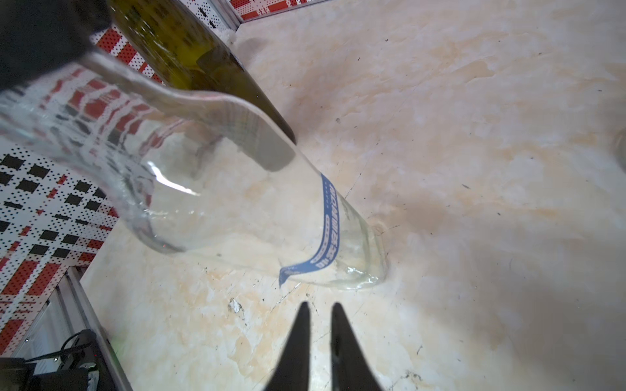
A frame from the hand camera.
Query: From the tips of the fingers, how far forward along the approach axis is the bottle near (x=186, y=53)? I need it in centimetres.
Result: 16.8 cm from the fingertips.
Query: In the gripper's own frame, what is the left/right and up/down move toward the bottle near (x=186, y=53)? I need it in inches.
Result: It's 4.7 in to the left and 4.1 in up in the gripper's frame.
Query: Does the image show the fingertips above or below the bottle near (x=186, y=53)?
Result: In the image, the fingertips are below the bottle near (x=186, y=53).
